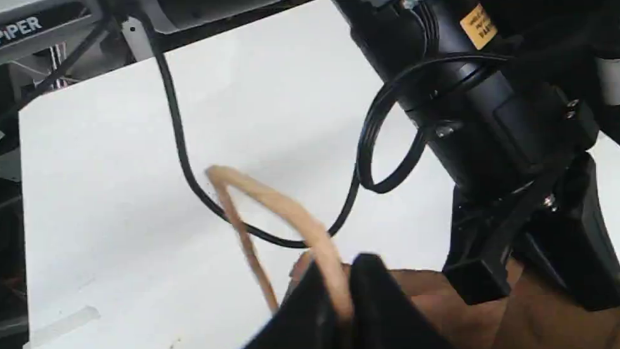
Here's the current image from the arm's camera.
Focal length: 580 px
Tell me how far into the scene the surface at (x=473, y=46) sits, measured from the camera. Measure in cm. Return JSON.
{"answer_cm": 27.0}
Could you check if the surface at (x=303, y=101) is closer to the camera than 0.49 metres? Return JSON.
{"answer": false}
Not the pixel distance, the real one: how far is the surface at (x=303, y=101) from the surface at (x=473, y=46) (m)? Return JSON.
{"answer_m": 0.602}
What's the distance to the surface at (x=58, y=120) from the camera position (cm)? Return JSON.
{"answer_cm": 95.8}
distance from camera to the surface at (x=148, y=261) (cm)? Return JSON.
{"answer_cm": 71.1}
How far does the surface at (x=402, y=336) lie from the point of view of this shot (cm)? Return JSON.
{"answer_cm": 8.2}
